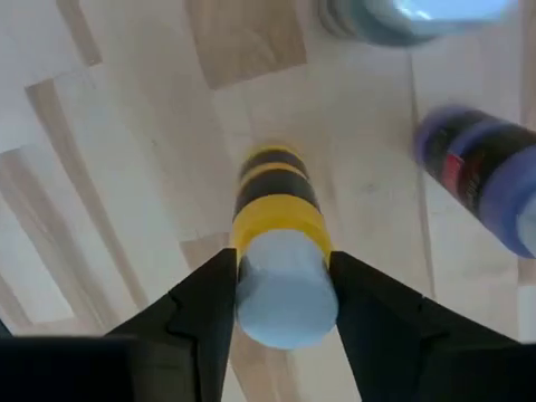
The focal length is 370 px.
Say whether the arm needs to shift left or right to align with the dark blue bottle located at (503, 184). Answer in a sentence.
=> From the hand's current position, the dark blue bottle located at (503, 184) is to the right.
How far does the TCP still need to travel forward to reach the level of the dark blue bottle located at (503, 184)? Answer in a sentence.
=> Along the gripper's pointing direction, the dark blue bottle located at (503, 184) lies ahead of the fingertips by 0.3 inches.
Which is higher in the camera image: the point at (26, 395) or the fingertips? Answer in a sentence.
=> In the camera image, the fingertips appear higher than the point at (26, 395).
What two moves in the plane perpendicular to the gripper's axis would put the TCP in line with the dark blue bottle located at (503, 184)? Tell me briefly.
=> Shift 2.5 inches to the right and 0.9 inches up.
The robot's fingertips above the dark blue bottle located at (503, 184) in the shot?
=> No.
